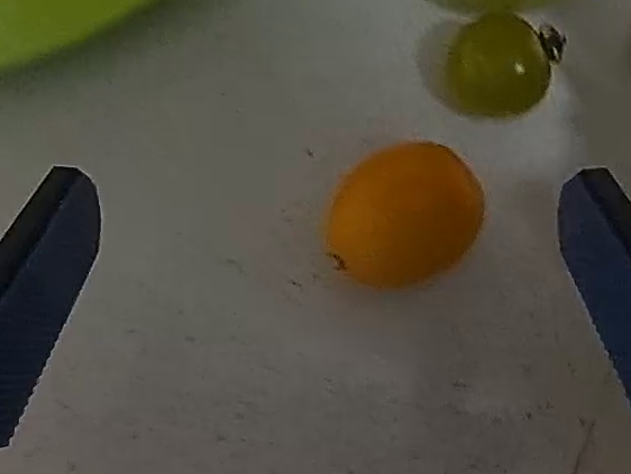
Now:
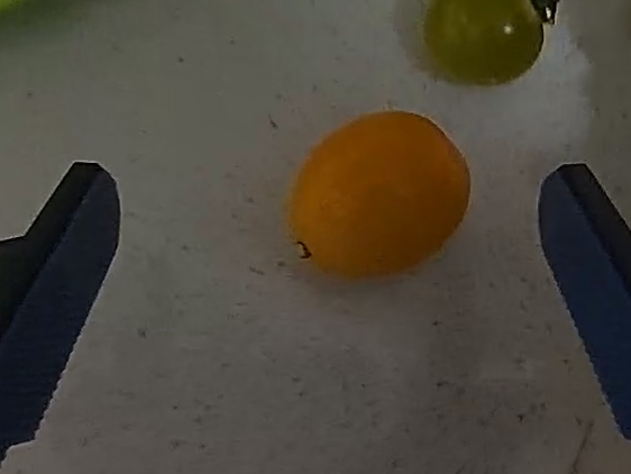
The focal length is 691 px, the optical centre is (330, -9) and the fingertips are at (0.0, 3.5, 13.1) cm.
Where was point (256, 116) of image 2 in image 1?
[293, 145]
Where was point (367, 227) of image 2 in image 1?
[395, 242]
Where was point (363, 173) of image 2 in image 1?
[391, 194]
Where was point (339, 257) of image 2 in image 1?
[371, 269]
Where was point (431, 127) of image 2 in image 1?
[450, 155]
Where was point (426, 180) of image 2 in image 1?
[445, 201]
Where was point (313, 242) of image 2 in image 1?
[348, 255]
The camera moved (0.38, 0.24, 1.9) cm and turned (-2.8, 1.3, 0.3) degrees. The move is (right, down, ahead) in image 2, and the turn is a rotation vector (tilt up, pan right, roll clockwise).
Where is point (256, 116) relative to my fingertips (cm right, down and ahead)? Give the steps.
Same point in image 1: (293, 145)
Lens distortion: small
Without the rotation = (293, 145) rotated by (2.8, -1.3, -0.3) degrees = (278, 110)
Parallax in x = 278 - 256 = 22 px
Pixels from centre = 278 - 330 = -52 px
Depth = (focal length · move right - pixels from centre · move ahead) / parallax = (691 · 0.38 - (-52) · 1.9) / 22 = (262.58 - (-98.8)) / 22 = 361.38 / 22 = 16.4 cm
Right of the camera = (x - centre x) · depth / focal length = (256 - 330) · 16.4 / 691 = -1.8 cm
Down from the camera = (y - centre y) · depth / focal length = (116 - (-9)) · 16.4 / 691 = 3.0 cm
Offset = (right, down, depth) - fingertips = (-1.8, 3.0, 16.4) - (0.0, 3.5, 13.1) = (-1.8, -0.5, 3.3) cm
Between the fingers? no
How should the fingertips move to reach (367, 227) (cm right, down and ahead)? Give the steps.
Same point in image 1: (395, 242)
Lens distortion: too large to triangulate
Depth ≈ 12.5 cm
Right of the camera ≈ 0.7 cm
Down from the camera ≈ 4.5 cm
Offset = (right, down, depth) - fingertips = (0.7, 4.5, 12.5) - (0.0, 3.5, 13.1) = (0.7, 1.0, -0.6) cm
Between the fingers? yes
